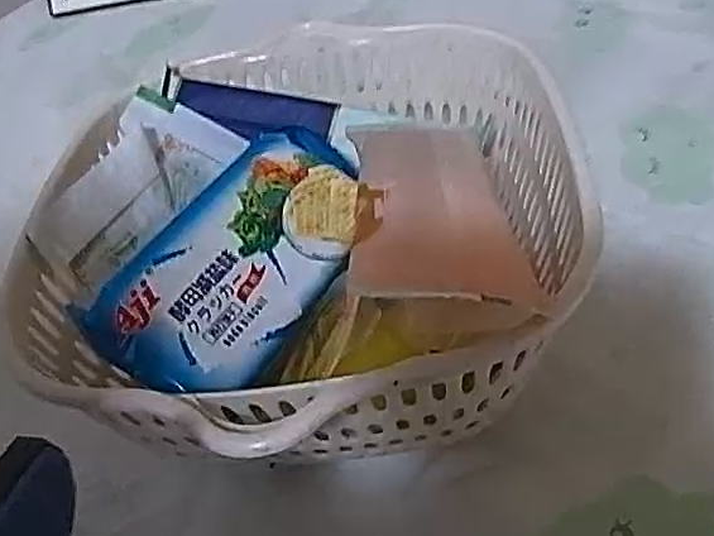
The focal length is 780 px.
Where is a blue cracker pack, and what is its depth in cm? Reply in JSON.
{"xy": [224, 286], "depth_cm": 20.3}
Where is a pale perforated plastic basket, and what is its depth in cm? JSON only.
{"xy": [435, 75], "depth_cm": 28.2}
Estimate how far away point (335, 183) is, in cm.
22.7
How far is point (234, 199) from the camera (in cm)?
21.9
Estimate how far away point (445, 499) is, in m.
0.211
